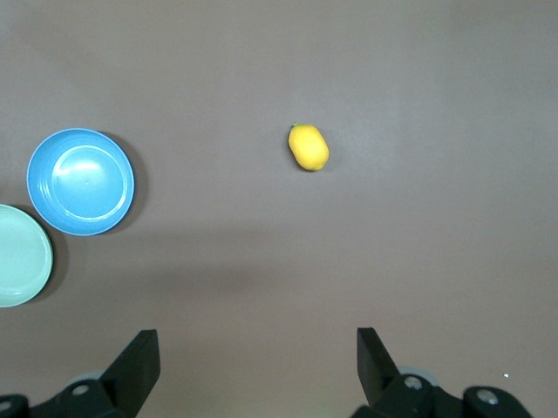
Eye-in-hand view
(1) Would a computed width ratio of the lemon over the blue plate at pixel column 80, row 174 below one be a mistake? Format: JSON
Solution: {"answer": "no"}
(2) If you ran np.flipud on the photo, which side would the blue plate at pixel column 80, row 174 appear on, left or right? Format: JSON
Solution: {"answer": "left"}
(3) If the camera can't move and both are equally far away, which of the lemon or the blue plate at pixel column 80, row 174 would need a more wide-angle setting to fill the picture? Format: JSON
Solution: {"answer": "the blue plate"}
